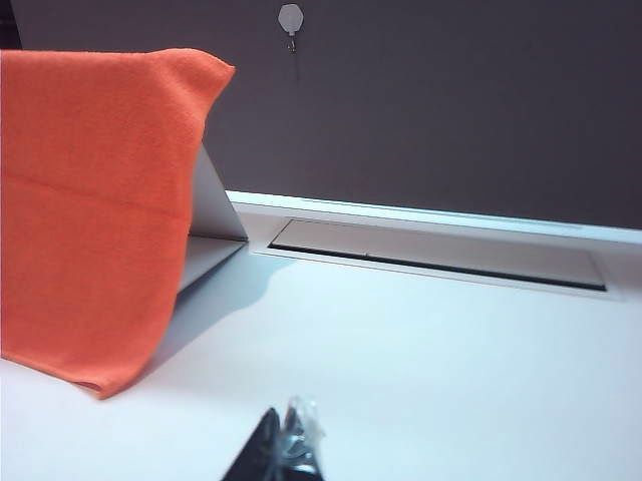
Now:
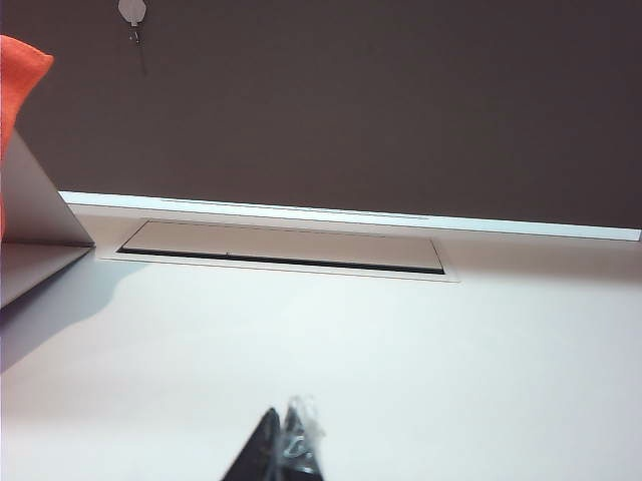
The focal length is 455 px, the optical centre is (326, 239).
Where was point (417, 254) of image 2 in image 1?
[572, 267]
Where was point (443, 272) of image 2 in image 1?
[605, 288]
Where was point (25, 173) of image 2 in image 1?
[199, 174]
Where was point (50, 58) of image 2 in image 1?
[232, 69]
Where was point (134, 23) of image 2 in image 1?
[292, 32]
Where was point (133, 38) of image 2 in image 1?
[290, 47]
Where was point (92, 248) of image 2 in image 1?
[246, 242]
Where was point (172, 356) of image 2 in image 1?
[321, 351]
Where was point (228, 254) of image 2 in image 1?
[367, 255]
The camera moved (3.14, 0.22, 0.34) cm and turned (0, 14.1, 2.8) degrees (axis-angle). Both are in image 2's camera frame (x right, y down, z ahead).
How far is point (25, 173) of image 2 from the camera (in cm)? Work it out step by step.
Match in image 1: (199, 174)
Lens distortion: small
Without the rotation = (199, 174) rotated by (0, -14.1, -2.8) degrees = (63, 177)
Shift in x = 63 - 25 = 38 px
Pixels from centre = 63 - 326 = -263 px
Depth = (focal length · move right - pixels from centre · move ahead) / shift = (455 · 3.14 - (-263) · 0.34) / 38 = (1428.7 - (-89.42)) / 38 = 1518.12 / 38 = 40.0 cm
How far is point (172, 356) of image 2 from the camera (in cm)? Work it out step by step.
Match in image 1: (321, 351)
Lens distortion: small
Without the rotation = (321, 351) rotated by (0, -14.1, -2.8) degrees = (212, 358)
Shift in x = 212 - 172 = 40 px
Pixels from centre = 212 - 326 = -114 px
Depth = (focal length · move right - pixels from centre · move ahead) / shift = (455 · 3.14 - (-114) · 0.34) / 40 = (1428.7 - (-38.76)) / 40 = 1467.46 / 40 = 36.7 cm
